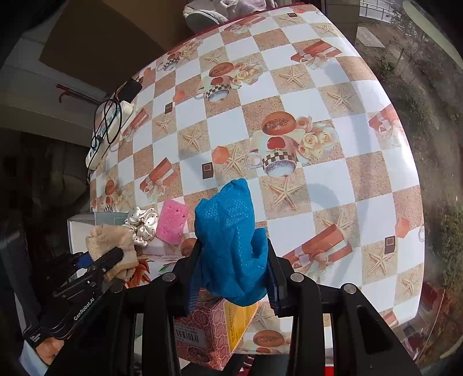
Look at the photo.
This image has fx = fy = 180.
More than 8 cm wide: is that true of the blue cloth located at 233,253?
No

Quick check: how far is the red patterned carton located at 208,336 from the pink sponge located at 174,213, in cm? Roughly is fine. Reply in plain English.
The straight-line distance between the red patterned carton located at 208,336 and the pink sponge located at 174,213 is 21 cm.

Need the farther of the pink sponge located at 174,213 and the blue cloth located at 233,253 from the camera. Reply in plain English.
Given the pink sponge located at 174,213 and the blue cloth located at 233,253, the farther one from the lens is the pink sponge.

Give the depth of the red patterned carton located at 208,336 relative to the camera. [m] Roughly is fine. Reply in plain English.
Looking through the camera, the red patterned carton located at 208,336 is about 0.11 m away.

